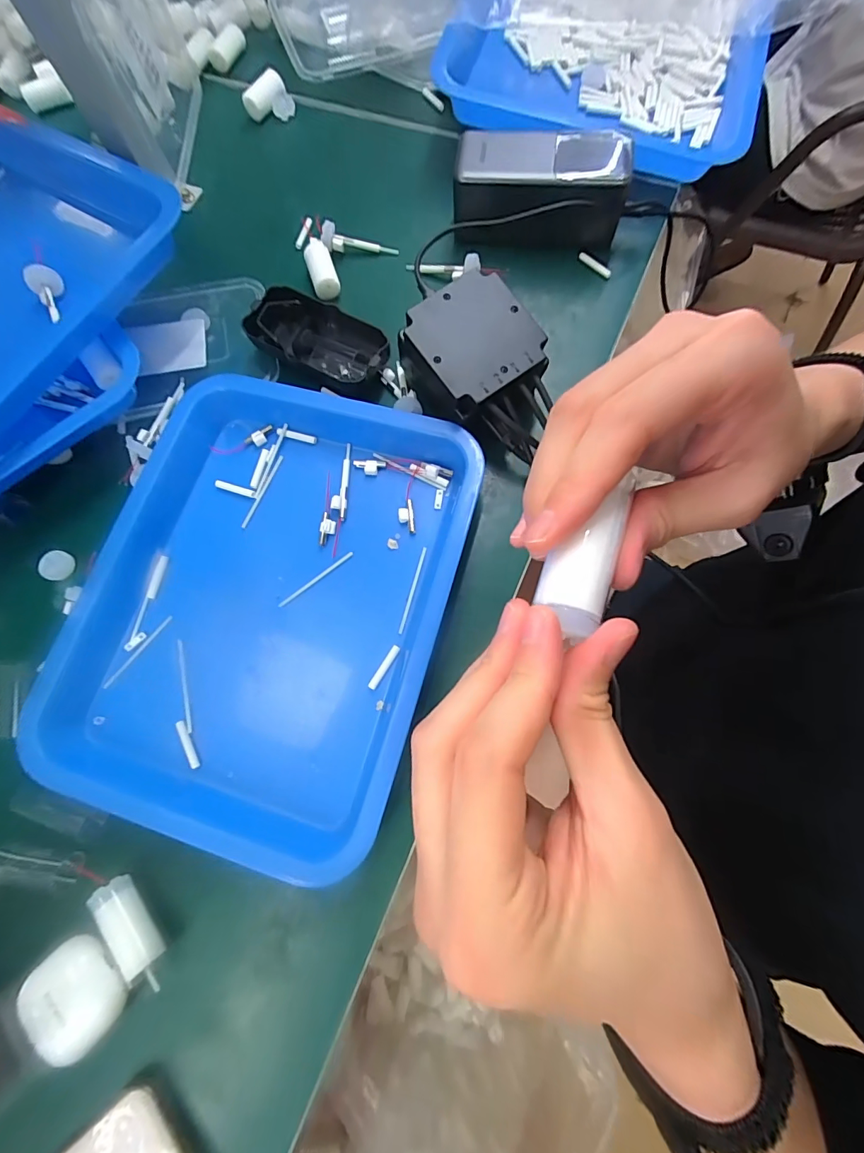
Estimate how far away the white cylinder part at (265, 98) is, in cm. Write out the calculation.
Edge pixels: (247, 113), (282, 78)
Actual size ≈ 4.7 cm
Size in the image = √((282 − 247)² + (113 − 78)²) = 49 px
Focal length ≈ 450 px
Depth = focal length × actual size / size in the image = 450 × 4.7 / 49 = 43.2 cm
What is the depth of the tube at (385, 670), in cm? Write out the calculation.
Edge pixels: (398, 646), (370, 690)
Actual size ≈ 3.3 cm
Size in the image = √((398 − 370)² + (690 − 646)²) = 52 px
Depth = focal length × actual size / size in the image = 450 × 3.3 / 52 = 28.6 cm
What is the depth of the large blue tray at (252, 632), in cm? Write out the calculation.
Edge pixels: (320, 392), (181, 842)
Actual size ≈ 30.7 cm
Size in the image = √((320 − 181)² + (842 − 392)²) = 471 px
Depth = focal length × actual size / size in the image = 450 × 30.7 / 471 = 29.3 cm
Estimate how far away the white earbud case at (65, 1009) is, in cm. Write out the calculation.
Edge pixels: (109, 958), (27, 1041)
Actual size ≈ 6.1 cm
Size in the image = √((109 − 27)² + (1041 − 958)²) = 117 px
Depth = focal length × actual size / size in the image = 450 × 6.1 / 117 = 23.5 cm
